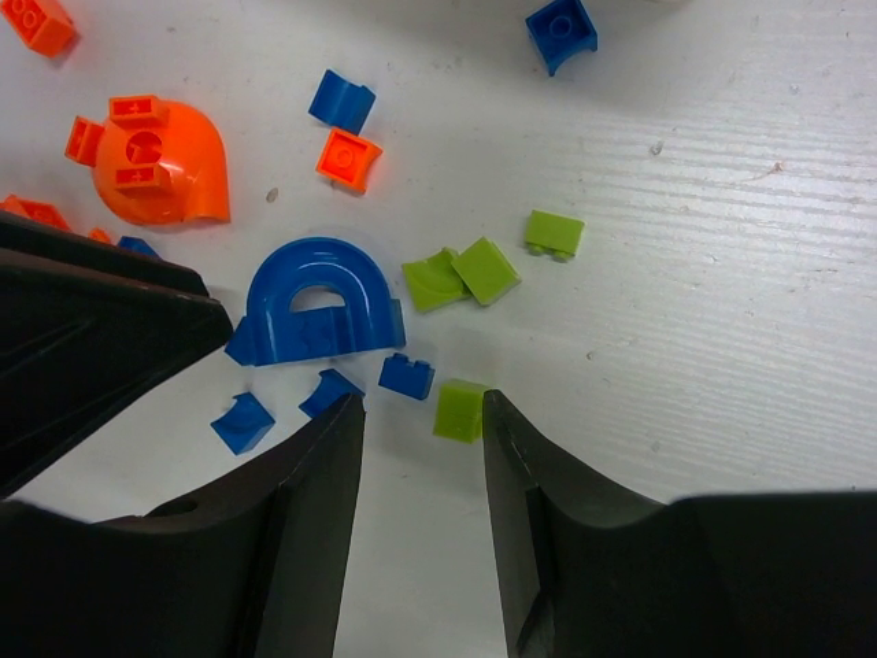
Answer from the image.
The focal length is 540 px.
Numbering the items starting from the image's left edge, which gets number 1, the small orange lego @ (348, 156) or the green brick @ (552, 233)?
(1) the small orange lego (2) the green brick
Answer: (1)
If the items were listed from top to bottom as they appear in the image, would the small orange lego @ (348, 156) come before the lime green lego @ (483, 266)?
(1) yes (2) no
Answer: (1)
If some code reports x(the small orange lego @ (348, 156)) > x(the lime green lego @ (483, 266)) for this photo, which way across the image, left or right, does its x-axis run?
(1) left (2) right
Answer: (1)
